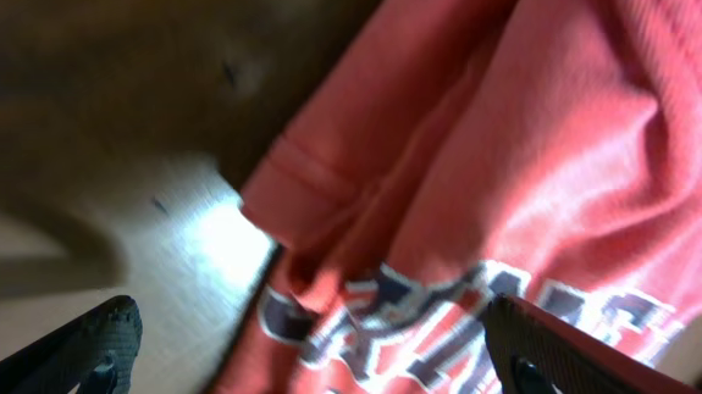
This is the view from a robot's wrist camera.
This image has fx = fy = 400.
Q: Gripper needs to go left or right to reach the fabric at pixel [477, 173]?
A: Right.
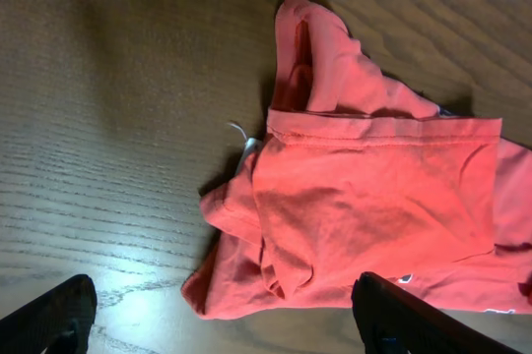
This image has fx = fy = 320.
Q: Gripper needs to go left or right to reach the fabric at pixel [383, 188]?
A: Right.
